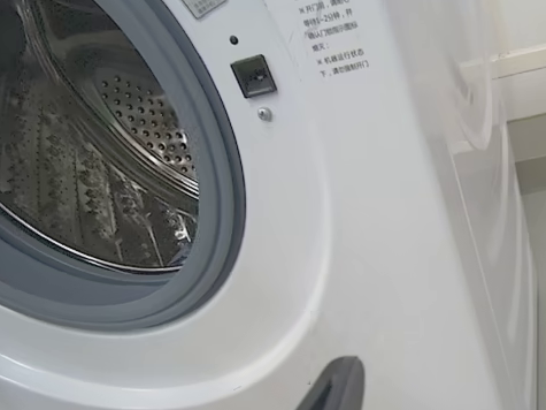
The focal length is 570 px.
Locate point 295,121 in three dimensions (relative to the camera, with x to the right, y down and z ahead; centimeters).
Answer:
(1.6, -5.2, 38.1)

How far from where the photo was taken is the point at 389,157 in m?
0.351

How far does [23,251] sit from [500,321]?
17.40 inches

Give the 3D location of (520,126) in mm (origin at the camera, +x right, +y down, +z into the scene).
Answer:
(506, -175, 1126)

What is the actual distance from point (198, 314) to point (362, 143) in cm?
23.1

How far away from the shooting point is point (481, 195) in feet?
1.464

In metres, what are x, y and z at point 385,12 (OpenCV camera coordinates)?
(0.060, -0.103, 0.314)

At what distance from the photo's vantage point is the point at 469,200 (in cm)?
39.9

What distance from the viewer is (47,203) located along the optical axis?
667 mm

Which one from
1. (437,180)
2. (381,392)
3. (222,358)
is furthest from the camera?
(222,358)

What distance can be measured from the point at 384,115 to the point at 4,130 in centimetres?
48.5

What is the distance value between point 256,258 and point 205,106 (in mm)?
118

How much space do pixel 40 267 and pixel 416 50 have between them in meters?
0.411

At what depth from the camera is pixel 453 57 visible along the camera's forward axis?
0.426 metres

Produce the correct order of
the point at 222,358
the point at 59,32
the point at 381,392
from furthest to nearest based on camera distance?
1. the point at 59,32
2. the point at 222,358
3. the point at 381,392

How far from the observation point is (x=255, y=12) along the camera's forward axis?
35.6 cm

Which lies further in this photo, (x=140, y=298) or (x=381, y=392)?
(x=140, y=298)

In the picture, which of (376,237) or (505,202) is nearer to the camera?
(376,237)

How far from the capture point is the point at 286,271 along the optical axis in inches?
17.46

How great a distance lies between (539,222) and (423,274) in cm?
69.9

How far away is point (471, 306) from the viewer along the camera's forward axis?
38.4cm

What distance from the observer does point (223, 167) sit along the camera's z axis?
418mm
